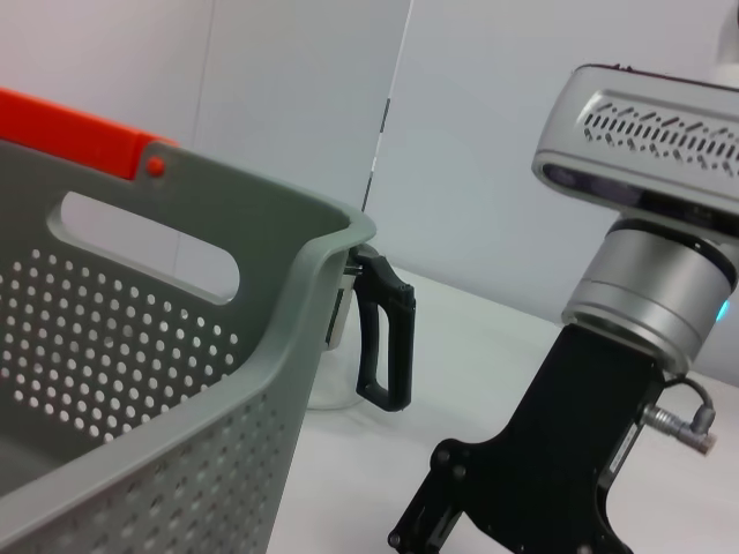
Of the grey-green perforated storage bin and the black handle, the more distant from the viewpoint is the black handle.
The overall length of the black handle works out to 0.109 metres.
